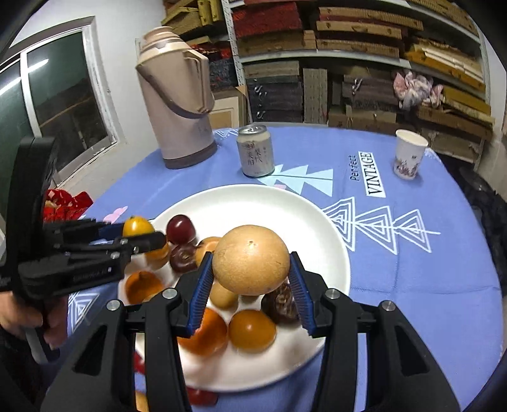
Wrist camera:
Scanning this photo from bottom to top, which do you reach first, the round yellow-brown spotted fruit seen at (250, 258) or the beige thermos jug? the round yellow-brown spotted fruit
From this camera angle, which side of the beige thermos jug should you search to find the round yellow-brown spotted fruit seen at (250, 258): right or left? right
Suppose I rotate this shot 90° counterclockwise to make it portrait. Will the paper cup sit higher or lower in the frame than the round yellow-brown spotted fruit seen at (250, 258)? higher
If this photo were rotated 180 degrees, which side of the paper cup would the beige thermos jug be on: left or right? right
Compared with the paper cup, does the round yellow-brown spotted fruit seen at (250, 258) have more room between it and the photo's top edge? yes
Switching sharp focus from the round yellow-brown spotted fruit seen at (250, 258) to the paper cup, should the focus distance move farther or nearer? farther
